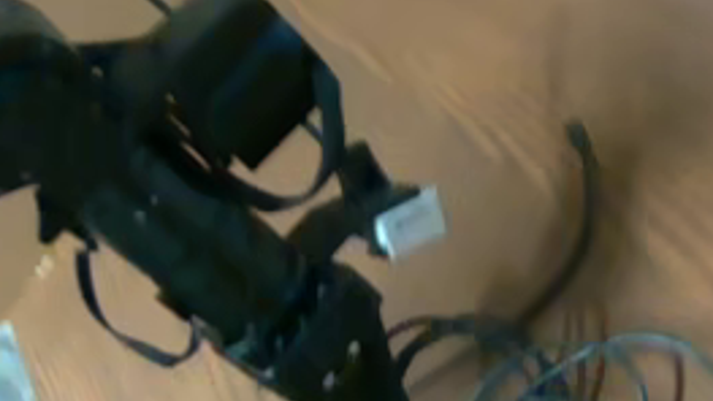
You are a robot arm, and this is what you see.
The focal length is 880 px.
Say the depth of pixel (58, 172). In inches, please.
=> 13.9
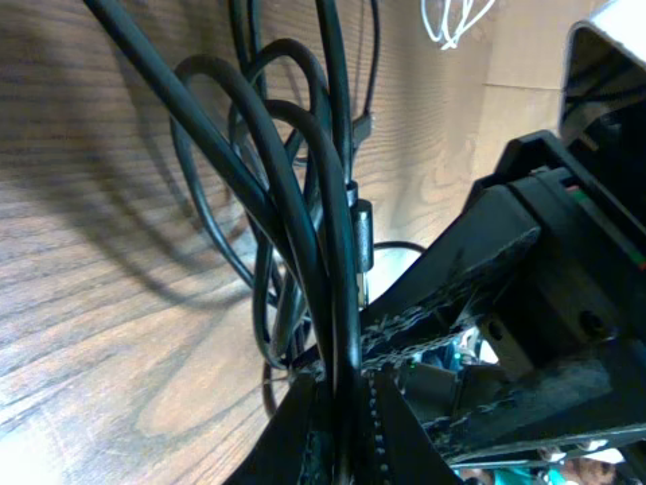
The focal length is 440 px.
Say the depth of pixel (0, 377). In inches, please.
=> 4.8
